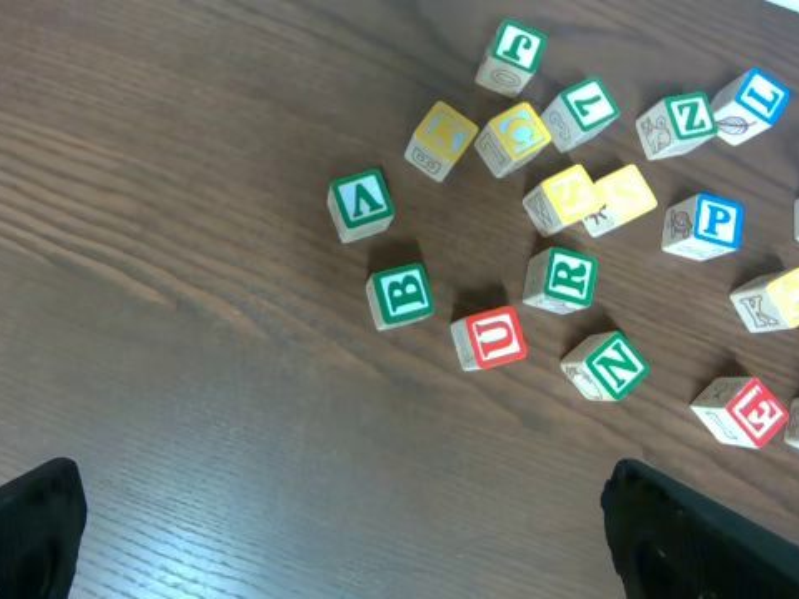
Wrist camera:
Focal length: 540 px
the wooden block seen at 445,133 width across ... 3.1 cm
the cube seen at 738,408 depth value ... 30.7 cm
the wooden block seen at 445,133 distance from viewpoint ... 32.0 cm
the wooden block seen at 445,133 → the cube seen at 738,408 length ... 23.1 cm
